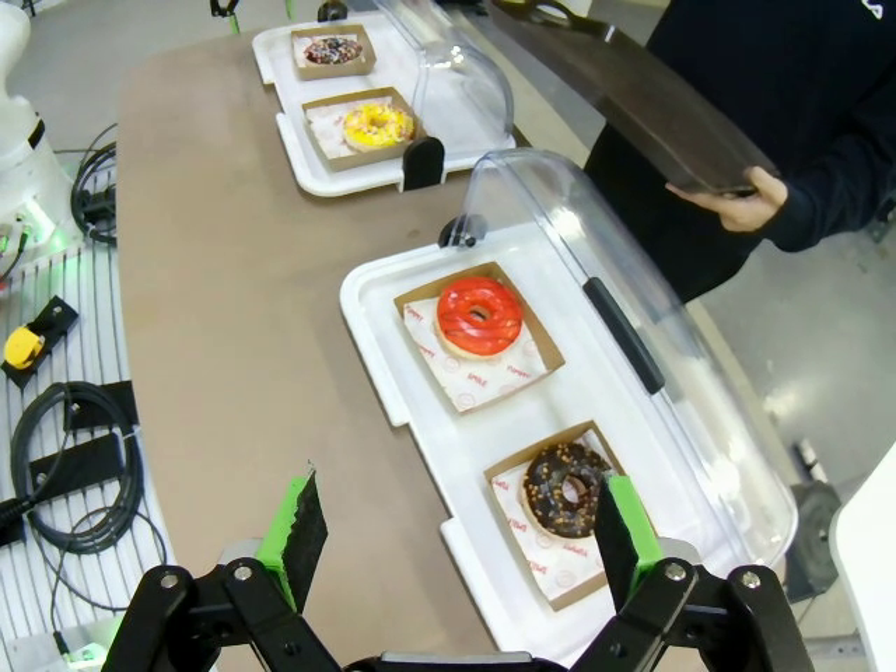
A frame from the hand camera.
1. If a scanner moves across this frame left to right, which of the chocolate donut near 564,476 or the yellow donut near 374,125 gets scanned earlier?
the yellow donut
2. Which would a vertical shutter slit moving right-to-left across the frame expose first, the yellow donut near 374,125 or the lid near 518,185?
the lid
